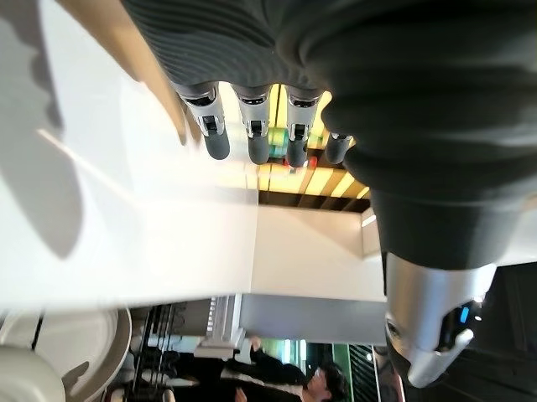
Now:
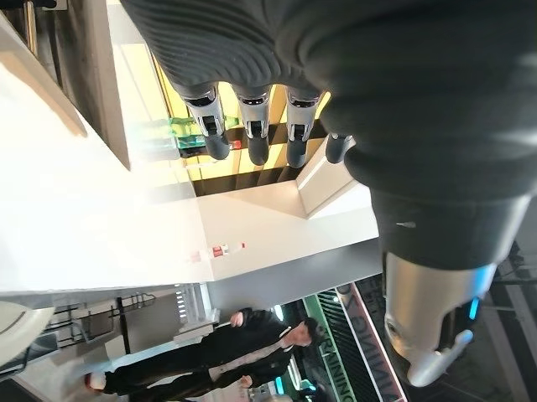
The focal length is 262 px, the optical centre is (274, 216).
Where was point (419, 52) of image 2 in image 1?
on the gripper
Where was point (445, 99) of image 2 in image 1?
on the gripper
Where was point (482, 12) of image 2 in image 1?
on the gripper
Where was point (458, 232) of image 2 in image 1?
on the gripper
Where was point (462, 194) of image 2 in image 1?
on the gripper
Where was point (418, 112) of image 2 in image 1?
on the gripper
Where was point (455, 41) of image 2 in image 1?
on the gripper
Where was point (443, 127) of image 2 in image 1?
on the gripper
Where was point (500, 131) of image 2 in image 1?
on the gripper
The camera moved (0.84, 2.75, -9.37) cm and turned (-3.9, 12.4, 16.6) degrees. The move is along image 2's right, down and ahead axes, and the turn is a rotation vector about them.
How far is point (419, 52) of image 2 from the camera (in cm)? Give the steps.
Same point in image 1: it moves with the camera, so can't triangulate
Depth by eye ≈ 4.6 cm
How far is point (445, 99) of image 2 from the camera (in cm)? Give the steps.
Same point in image 1: it moves with the camera, so can't triangulate
Depth by eye ≈ 4.8 cm
